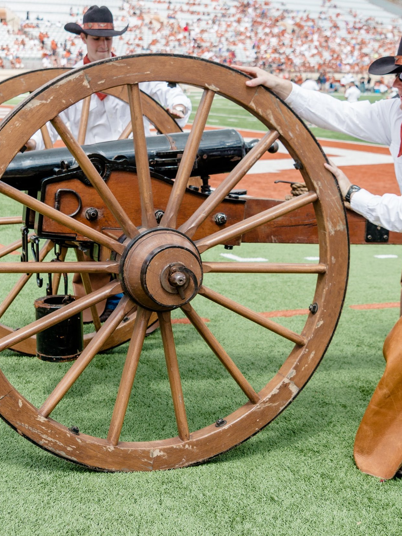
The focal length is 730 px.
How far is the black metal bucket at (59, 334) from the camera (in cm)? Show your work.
Edge pixels: (58, 294), (58, 362)
Real span ≈ 30.8 cm
Apparent span = 362 - 294 = 68 px
Depth = focal length * real span / apparent span = 730 * 30.8 / 68 = 330.6 cm
